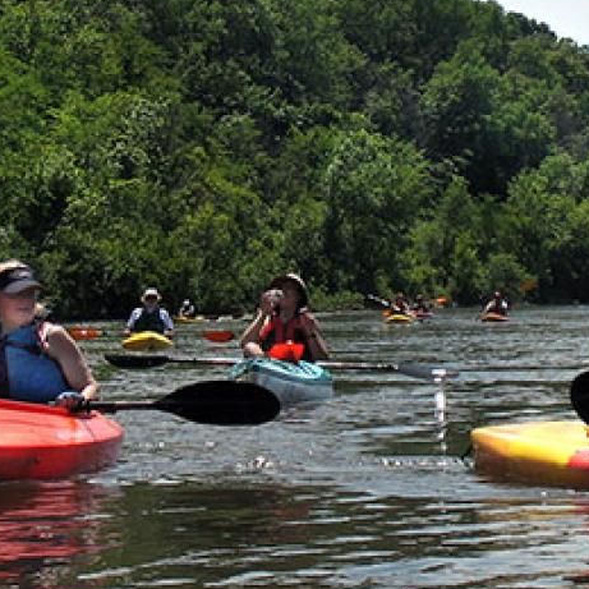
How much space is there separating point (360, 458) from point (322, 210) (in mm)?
60395

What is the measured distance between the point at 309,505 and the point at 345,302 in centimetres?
5780

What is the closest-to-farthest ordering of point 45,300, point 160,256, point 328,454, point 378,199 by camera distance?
1. point 328,454
2. point 45,300
3. point 160,256
4. point 378,199

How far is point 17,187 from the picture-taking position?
50.8 metres

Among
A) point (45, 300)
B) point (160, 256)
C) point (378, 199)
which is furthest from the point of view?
point (378, 199)

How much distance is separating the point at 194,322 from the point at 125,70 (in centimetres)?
3187

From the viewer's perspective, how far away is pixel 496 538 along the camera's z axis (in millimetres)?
7805

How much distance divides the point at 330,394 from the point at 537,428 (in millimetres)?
6076

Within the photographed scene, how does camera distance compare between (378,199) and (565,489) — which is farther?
(378,199)

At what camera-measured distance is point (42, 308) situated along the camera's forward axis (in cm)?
1205

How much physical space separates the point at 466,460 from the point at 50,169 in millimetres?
41818

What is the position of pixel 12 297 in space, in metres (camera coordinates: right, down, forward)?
(-1.53, 0.01, 9.72)

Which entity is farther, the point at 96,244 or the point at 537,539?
the point at 96,244

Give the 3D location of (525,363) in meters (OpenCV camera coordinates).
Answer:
(3.06, 0.91, 23.86)

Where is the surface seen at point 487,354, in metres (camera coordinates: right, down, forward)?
(2.89, 0.90, 26.97)

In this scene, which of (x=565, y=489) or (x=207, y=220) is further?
(x=207, y=220)

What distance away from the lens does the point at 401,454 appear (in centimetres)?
1167

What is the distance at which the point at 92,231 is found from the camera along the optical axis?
5138 cm

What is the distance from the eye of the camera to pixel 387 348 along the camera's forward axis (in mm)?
29624

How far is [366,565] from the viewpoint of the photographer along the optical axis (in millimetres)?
7107

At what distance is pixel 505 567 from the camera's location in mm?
6988

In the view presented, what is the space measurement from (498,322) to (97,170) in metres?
15.6

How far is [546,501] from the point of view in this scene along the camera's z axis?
9052mm
